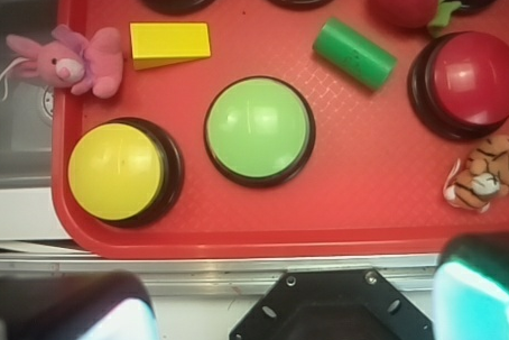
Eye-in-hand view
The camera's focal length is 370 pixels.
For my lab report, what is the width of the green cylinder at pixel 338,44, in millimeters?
28 mm

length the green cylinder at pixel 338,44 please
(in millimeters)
60 mm

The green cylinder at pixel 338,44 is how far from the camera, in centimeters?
26.9 cm

